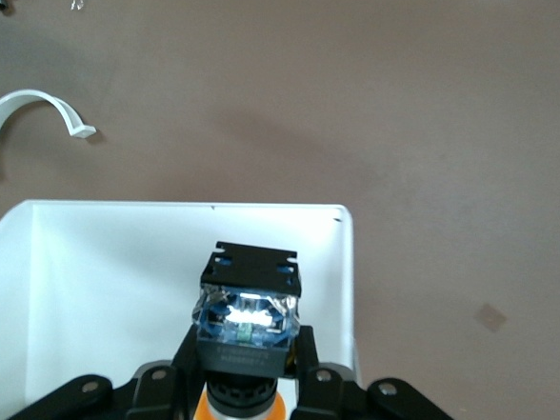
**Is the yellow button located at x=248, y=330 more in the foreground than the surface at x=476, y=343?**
yes

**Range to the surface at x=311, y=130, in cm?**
It's 47.0 cm away.

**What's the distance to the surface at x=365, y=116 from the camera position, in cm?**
Estimated at 46.0 cm.

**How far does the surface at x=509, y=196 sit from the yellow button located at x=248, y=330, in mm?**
Somewhere around 416 mm.

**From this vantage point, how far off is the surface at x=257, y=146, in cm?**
The depth is 48.1 cm.

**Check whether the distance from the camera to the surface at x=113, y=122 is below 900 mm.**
yes

